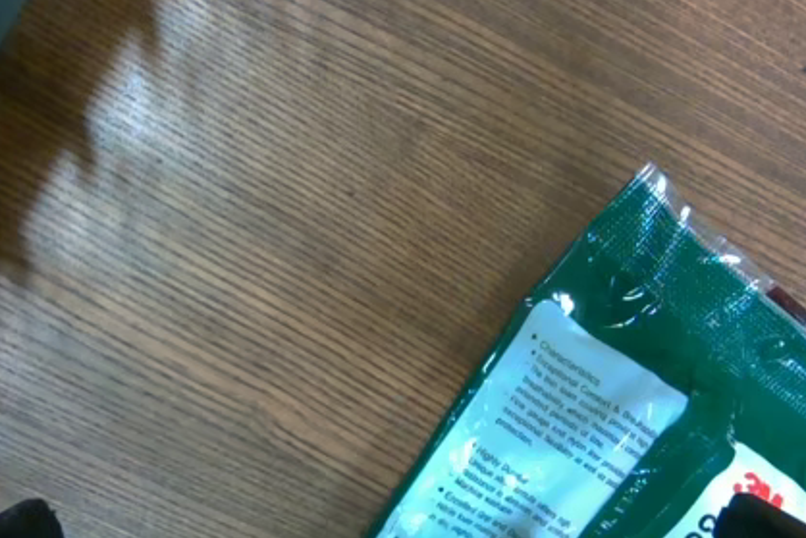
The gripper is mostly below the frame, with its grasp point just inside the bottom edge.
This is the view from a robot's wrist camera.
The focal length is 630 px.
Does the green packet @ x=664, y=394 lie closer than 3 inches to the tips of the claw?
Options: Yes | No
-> No
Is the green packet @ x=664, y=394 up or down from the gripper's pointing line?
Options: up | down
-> down
